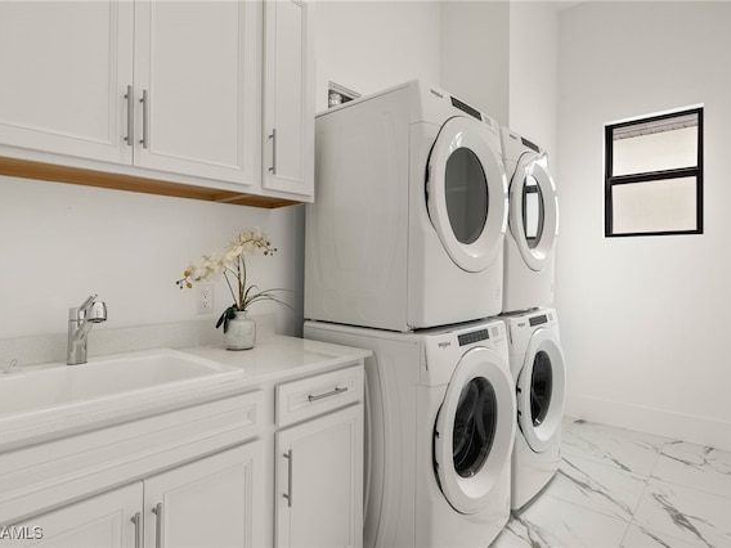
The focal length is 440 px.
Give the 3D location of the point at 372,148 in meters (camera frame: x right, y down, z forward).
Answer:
(0.03, -0.49, 1.73)

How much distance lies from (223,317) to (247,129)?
72 centimetres

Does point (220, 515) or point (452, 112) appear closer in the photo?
point (220, 515)

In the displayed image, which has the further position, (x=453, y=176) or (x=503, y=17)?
(x=503, y=17)

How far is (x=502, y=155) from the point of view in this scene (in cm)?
213

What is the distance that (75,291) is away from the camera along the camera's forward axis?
1.46 m

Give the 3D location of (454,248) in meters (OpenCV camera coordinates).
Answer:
(0.34, -0.10, 1.71)

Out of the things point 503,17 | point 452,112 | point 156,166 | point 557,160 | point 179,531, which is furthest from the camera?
point 557,160

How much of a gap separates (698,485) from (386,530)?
6.28 ft

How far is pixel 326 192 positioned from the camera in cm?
191

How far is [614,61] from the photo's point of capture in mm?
3350

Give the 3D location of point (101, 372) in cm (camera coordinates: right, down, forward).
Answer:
(-84, 31, 140)

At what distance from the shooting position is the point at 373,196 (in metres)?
1.72

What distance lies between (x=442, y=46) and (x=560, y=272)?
1.97 m

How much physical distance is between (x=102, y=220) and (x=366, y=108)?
1046mm

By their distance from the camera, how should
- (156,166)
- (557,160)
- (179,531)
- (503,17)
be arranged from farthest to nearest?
(557,160) → (503,17) → (156,166) → (179,531)

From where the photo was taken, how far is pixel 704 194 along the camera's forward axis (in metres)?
3.00

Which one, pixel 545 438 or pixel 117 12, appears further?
pixel 545 438

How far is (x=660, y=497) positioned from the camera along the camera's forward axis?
7.57ft

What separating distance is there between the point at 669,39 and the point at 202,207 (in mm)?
3375

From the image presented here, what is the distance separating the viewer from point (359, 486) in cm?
162

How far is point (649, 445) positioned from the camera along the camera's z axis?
2981 mm

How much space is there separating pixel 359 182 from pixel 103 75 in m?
0.90
